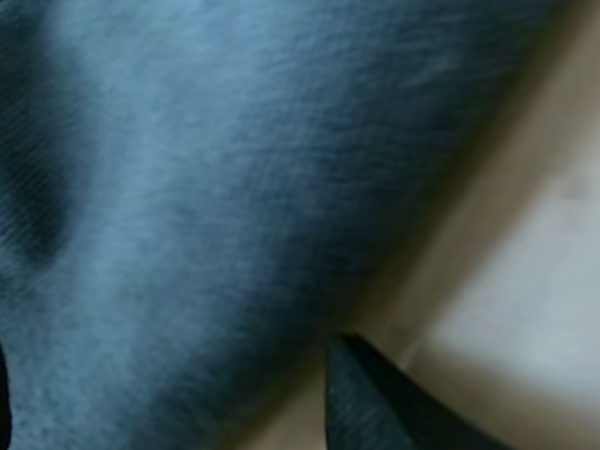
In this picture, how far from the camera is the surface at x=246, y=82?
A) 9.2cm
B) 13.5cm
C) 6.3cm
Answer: B
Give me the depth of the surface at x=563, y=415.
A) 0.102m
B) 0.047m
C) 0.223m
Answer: A
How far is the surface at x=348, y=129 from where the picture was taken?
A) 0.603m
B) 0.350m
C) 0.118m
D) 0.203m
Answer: C
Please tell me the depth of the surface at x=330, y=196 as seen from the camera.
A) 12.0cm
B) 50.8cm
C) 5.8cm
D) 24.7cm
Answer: A
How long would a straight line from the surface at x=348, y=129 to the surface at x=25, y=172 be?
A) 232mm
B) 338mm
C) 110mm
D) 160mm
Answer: C
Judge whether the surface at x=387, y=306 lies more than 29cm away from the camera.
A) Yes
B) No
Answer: B
